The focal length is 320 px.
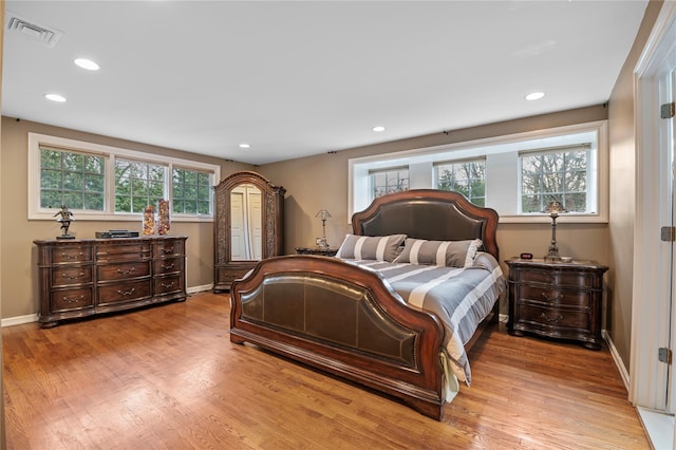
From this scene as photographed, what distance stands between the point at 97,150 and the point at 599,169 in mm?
6005

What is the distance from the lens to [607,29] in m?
2.04

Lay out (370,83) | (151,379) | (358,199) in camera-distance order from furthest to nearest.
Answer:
1. (358,199)
2. (370,83)
3. (151,379)

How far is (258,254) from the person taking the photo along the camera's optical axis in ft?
17.8

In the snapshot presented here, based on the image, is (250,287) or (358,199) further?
(358,199)

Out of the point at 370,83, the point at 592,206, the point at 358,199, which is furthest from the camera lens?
the point at 358,199

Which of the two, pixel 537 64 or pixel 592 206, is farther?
pixel 592 206

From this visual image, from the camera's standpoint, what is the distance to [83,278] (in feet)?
12.4

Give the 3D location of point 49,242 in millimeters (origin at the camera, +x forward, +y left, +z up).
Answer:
(3529, 3228, -195)

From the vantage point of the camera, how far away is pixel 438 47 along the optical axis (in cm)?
223

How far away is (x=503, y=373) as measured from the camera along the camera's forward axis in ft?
8.05

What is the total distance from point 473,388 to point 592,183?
2733mm

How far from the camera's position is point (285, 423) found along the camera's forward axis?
1.87m

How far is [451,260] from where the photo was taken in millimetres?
3420

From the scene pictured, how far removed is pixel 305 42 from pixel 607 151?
10.0 ft

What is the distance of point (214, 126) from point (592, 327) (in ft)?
14.9

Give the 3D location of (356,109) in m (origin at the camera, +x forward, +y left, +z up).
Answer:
(3.40, -0.20, 1.24)

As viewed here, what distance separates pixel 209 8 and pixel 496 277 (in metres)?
3.35

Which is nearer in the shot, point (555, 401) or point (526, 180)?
point (555, 401)

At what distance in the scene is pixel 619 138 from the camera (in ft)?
8.58

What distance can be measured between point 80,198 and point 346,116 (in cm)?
366

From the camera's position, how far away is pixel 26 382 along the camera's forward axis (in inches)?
90.9

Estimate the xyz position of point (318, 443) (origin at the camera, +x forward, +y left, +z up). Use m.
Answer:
(1.70, 0.11, -1.18)
